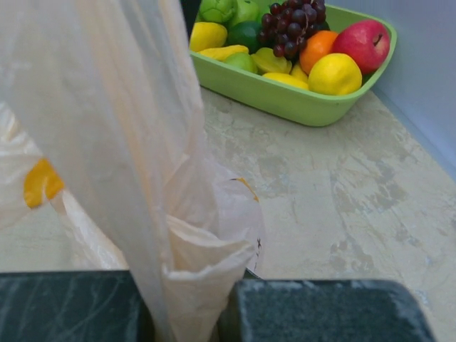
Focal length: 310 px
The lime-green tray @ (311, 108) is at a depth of 45.4 cm.
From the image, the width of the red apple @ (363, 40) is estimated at 7.2 cm.
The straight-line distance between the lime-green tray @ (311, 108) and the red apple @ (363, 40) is 11.7 cm.
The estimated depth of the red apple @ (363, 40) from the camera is 43.5 cm.
